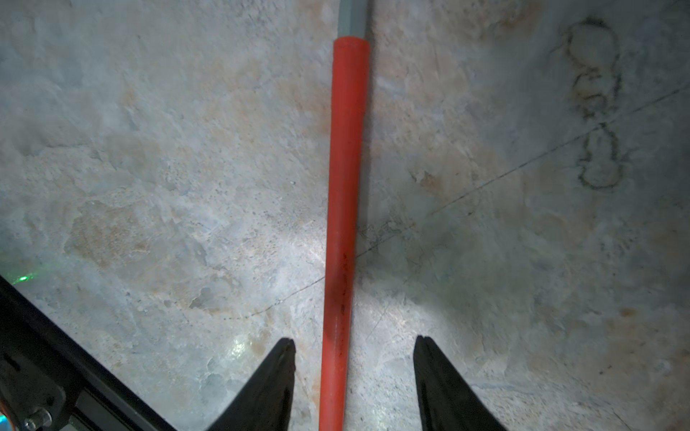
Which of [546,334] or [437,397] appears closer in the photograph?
[437,397]

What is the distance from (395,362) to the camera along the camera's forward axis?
0.397 ft

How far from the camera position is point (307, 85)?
4.03 inches

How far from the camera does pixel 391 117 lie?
99mm

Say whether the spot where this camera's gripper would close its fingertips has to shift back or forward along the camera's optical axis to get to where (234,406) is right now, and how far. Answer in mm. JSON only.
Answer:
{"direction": "back", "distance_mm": 31}

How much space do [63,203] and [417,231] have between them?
0.653ft

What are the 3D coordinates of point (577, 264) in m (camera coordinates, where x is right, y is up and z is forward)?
(0.093, -0.019, 0.098)

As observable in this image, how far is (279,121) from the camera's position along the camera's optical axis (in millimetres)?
108

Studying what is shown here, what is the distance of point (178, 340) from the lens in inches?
5.71

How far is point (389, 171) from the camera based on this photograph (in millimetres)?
104

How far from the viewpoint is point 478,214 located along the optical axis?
101mm

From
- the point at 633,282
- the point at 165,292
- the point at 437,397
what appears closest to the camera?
the point at 437,397

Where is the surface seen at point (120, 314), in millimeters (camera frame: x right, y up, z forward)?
(-140, -58, 150)

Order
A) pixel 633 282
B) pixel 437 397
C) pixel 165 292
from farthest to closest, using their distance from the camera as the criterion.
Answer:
1. pixel 165 292
2. pixel 633 282
3. pixel 437 397

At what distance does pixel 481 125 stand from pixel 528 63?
2.4 cm

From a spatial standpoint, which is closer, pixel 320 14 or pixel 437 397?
pixel 437 397

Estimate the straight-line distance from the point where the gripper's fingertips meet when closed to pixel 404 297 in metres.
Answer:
0.035

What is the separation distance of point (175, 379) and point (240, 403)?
0.421 feet

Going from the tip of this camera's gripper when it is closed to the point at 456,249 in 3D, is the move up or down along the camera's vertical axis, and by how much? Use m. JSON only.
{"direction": "up", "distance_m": 0.036}

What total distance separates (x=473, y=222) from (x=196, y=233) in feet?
0.445

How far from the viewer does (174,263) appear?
13.4cm

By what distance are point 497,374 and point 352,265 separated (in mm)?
84

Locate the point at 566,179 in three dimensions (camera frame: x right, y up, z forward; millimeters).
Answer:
(84, 12, 93)

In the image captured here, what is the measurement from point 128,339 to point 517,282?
0.222 m

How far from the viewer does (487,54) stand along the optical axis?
0.294 feet

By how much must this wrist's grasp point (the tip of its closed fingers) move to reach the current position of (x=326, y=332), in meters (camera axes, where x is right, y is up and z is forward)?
(-0.010, -0.001, 0.016)

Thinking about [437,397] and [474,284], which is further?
[474,284]
